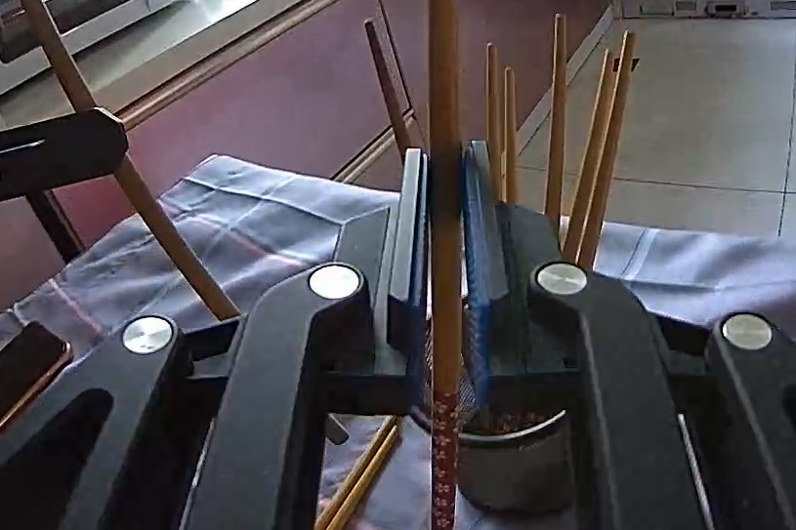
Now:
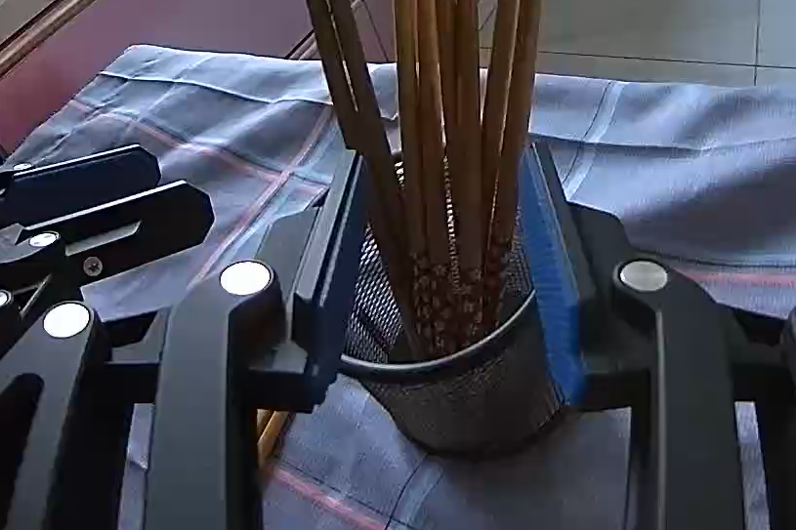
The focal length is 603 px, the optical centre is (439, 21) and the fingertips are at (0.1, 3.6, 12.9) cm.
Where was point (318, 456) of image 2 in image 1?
[395, 513]
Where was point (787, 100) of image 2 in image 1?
[788, 248]
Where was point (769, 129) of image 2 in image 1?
[770, 272]
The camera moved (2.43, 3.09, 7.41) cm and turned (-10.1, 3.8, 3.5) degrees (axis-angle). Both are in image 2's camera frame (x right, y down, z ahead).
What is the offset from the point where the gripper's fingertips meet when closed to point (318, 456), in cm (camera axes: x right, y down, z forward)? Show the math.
In image 1: (395, 513)
Lens distortion: too large to triangulate
Estimated depth ≈ 19.6 cm
Right of the camera ≈ -5.0 cm
Down from the camera ≈ 17.8 cm
Offset = (right, down, depth) - fingertips = (-5.0, 17.8, 19.6) - (0.1, 3.6, 12.9) = (-5.1, 14.2, 6.7) cm
Between the fingers? no
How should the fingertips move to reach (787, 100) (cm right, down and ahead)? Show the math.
In image 1: (788, 248)
Lens distortion: too large to triangulate
Estimated depth ≈ 27.0 cm
Right of the camera ≈ 17.9 cm
Down from the camera ≈ 4.0 cm
Offset = (right, down, depth) - fingertips = (17.9, 4.0, 27.0) - (0.1, 3.6, 12.9) = (17.8, 0.4, 14.1) cm
Between the fingers? no
